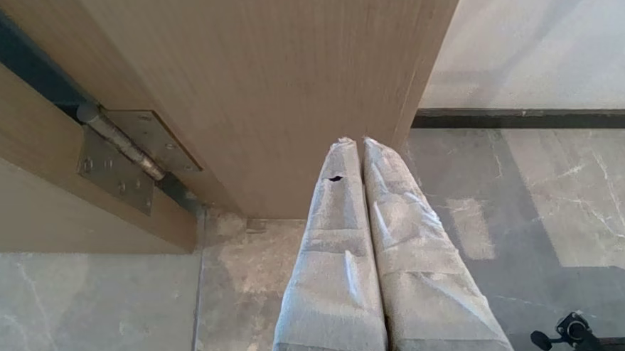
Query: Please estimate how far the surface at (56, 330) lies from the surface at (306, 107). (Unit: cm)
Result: 52.7
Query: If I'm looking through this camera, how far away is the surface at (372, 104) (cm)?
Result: 33.4
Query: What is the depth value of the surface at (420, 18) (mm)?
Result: 240
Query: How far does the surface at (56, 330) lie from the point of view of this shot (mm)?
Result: 638
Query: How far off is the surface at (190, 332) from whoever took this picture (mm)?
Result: 633
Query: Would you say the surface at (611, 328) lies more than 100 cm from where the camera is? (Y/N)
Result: N
